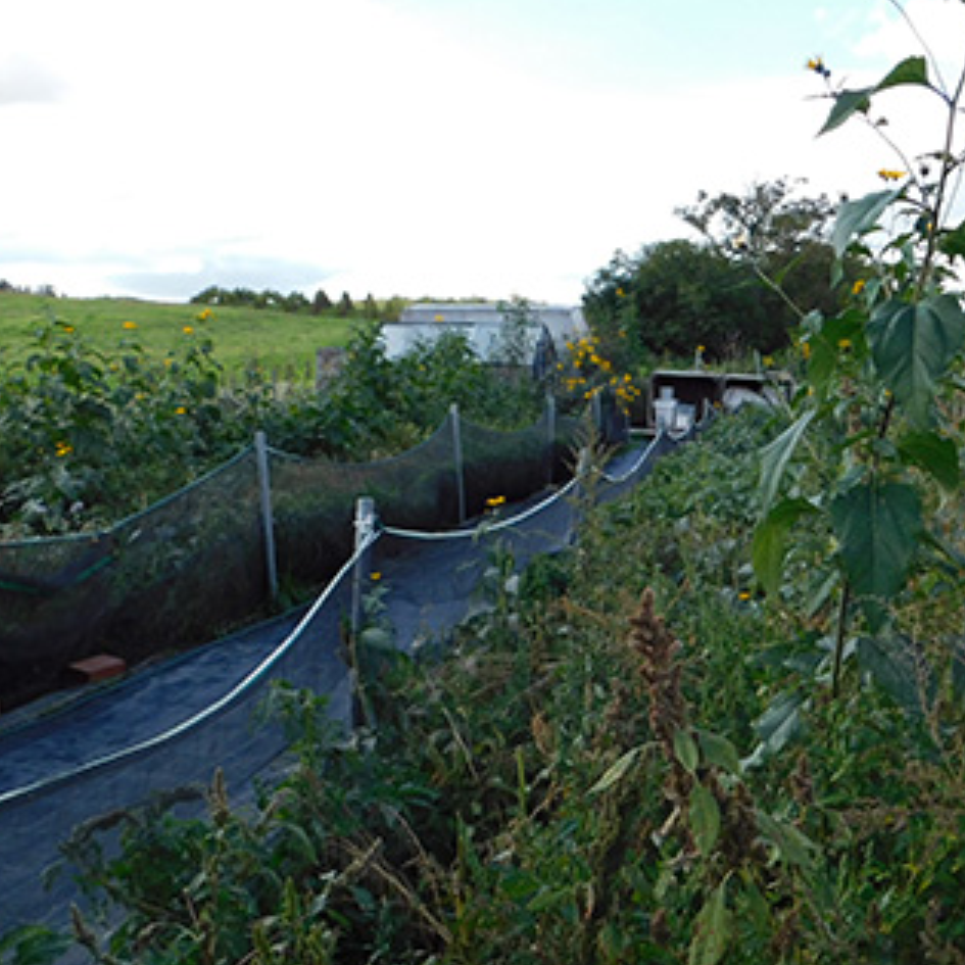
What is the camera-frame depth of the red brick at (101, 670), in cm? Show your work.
Edge pixels: (70, 675), (125, 661)
Actual span across the view ≈ 27.7 cm
Apparent span = √((125 − 70)² + (675 − 661)²) = 57 px
Focal length ≈ 1150 px
Depth = focal length × actual span / apparent span = 1150 × 27.7 / 57 = 558.9 cm
